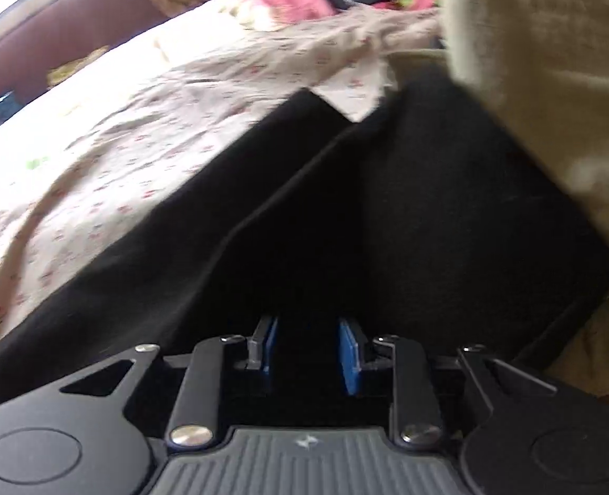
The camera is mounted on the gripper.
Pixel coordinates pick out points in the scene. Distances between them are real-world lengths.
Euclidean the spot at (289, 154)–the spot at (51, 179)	341 mm
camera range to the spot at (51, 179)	390 mm
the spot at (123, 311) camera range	184 mm
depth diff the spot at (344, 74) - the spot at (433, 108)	212 mm
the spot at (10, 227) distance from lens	349 mm
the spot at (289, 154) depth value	216 mm
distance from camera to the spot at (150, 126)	396 mm
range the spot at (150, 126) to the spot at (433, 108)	346 mm
